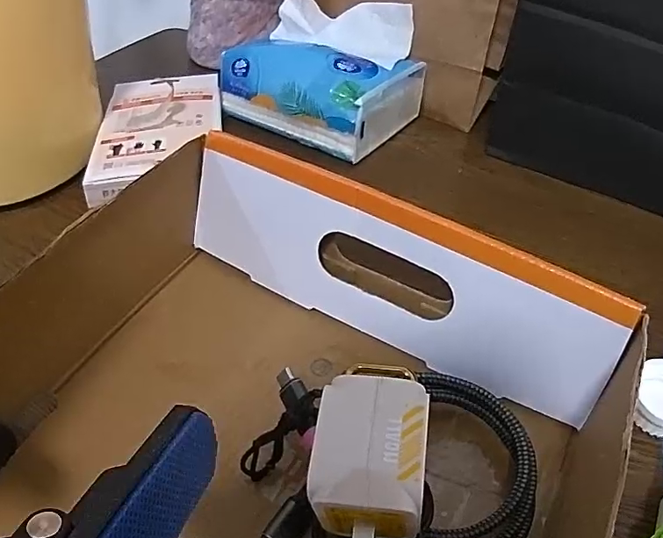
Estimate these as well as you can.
Work out how far the spot at pixel (478,117) is from the small white box at (143,128). Tell me briefly.
Answer:
Just about 0.275 m.
At what distance from the camera does the tissue pack at (319,84) appear? Tell me briefly.
Answer:
Somewhere near 0.360 m.
How far does the spot at pixel (141,295) lie from the point of view of this shot? Tell me briefly.
Answer:
About 0.266 m.
What's the depth to the spot at pixel (356,214)? Tell me briefly.
Answer:
Roughly 0.234 m.
Measure the straight-line distance from the spot at pixel (356,214) to the tissue pack at (319,84). Tell me briefly.
Answer:
Looks like 0.165 m.
Let me know the depth of the small white box at (143,128). Tell me briefly.
Answer:
Depth: 0.367 m.
